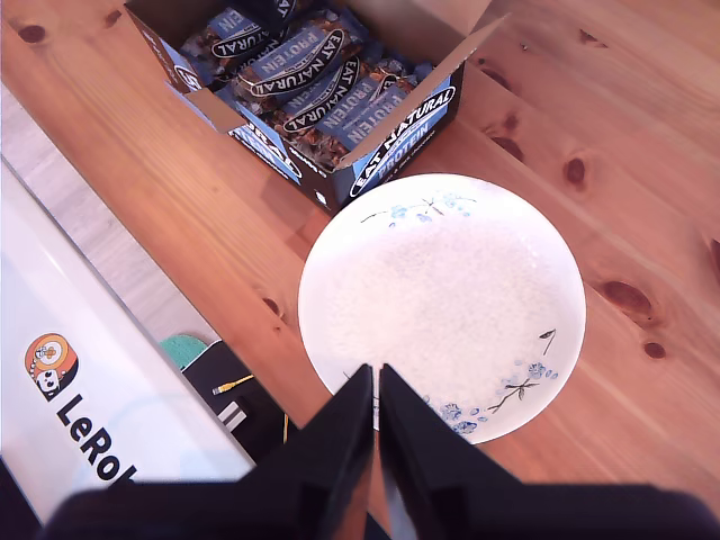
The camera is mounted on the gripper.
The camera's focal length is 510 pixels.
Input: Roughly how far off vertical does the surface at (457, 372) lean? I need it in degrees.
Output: 87
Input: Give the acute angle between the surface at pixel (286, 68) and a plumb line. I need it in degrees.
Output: 80
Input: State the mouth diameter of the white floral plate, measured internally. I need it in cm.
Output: 17.7
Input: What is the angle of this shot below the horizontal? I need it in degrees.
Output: 68
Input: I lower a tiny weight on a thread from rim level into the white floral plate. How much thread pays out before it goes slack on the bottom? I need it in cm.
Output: 2.9
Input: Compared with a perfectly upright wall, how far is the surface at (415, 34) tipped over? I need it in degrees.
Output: 3
